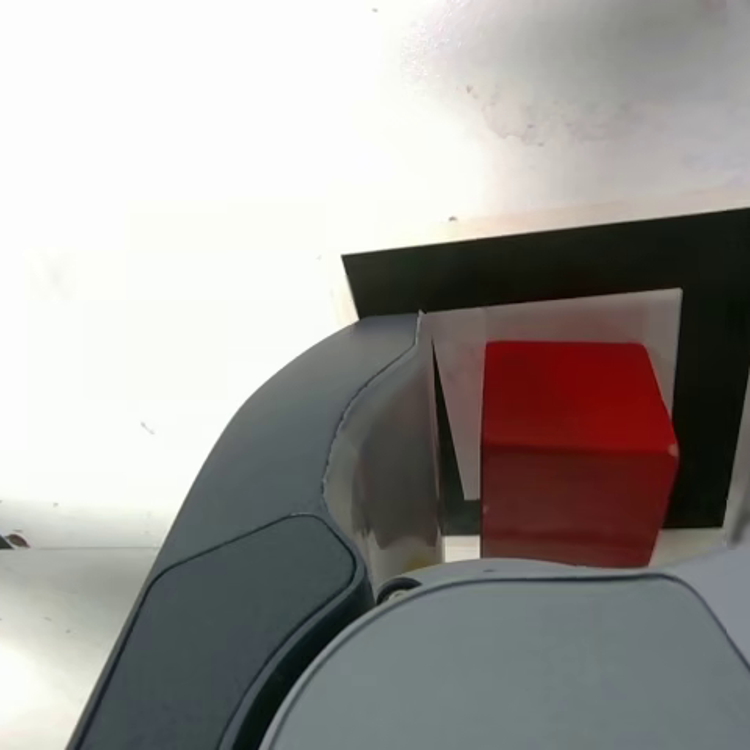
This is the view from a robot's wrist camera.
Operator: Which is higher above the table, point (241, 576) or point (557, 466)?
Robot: Point (241, 576) is higher.
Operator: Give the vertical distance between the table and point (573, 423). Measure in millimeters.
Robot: It's 31 mm up.
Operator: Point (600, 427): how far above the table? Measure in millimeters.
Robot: Its height is 32 mm.
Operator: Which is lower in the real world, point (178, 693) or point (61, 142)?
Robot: It's point (61, 142).
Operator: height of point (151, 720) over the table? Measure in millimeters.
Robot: Its height is 109 mm.
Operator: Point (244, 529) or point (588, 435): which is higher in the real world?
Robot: It's point (244, 529).
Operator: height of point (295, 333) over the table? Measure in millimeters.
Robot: Its height is 0 mm.
